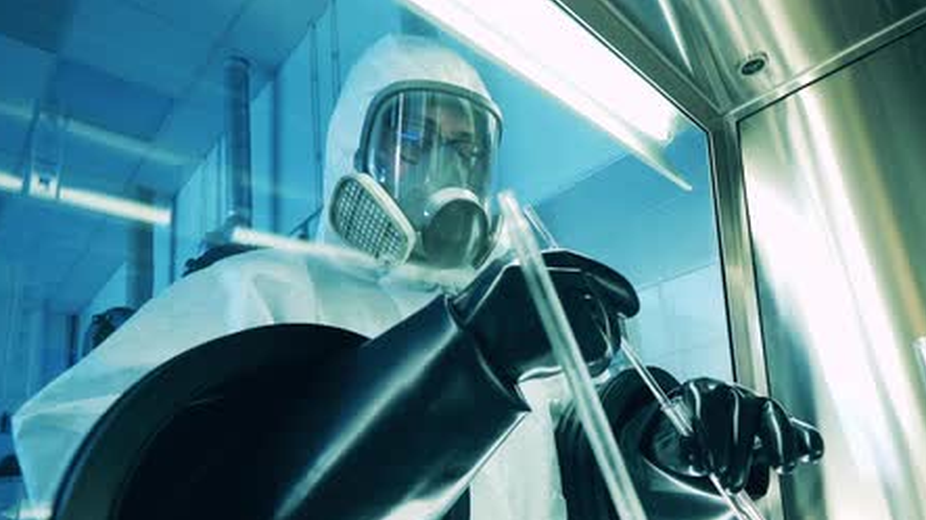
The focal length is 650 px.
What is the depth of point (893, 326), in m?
0.86
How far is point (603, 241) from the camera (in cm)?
94.7
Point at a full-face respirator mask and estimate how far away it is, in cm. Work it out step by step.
Pixel: (421, 178)
Edge pixels: (396, 266), (446, 84)
Size in pixels = √((446 - 396)² + (266 - 84)²) = 189 px
Physical size ≈ 19.1 cm
Distance = focal length · physical size / size in pixels = 650 · 19.1 / 189 = 65.7 cm
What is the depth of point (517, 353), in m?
0.38
